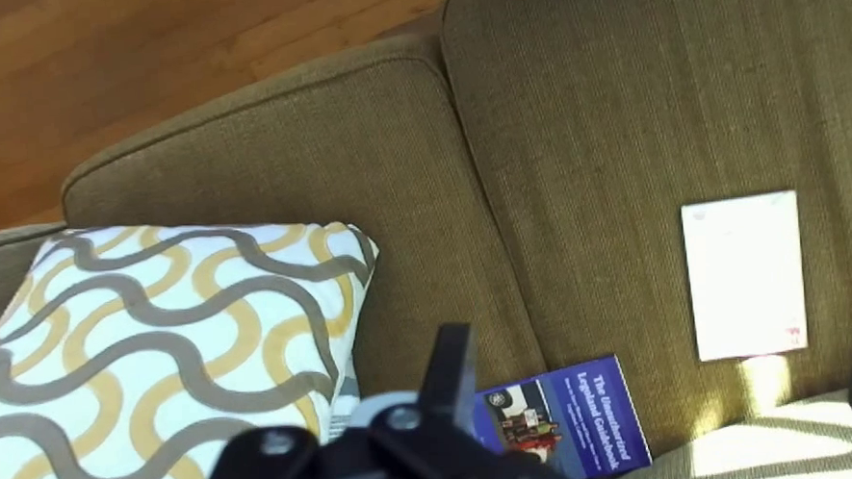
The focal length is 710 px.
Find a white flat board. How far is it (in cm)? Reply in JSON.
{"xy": [745, 275], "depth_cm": 80.9}
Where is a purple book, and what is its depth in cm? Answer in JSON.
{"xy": [569, 418], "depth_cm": 88.9}
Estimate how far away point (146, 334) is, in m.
0.697
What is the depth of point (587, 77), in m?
0.783
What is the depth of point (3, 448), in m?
0.640
